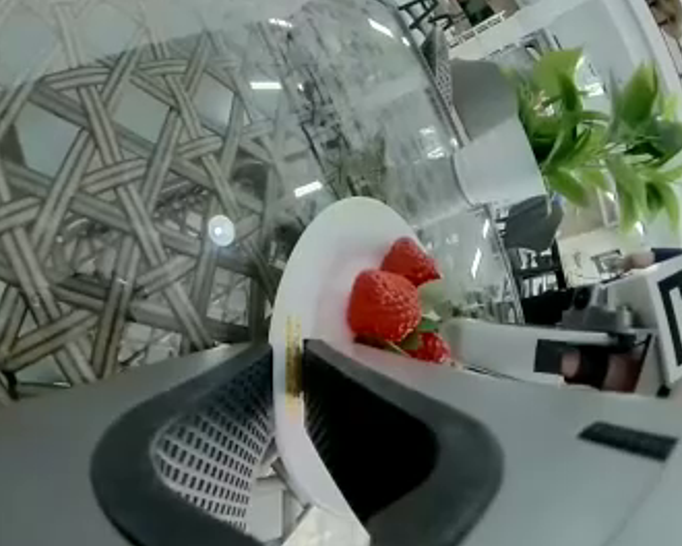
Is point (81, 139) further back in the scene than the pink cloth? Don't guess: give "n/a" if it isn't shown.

n/a

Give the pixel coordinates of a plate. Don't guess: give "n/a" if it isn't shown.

(327, 261)

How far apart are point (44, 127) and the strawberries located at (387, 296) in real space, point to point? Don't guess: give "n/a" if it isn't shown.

14.3 cm

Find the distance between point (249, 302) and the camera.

12.8 cm

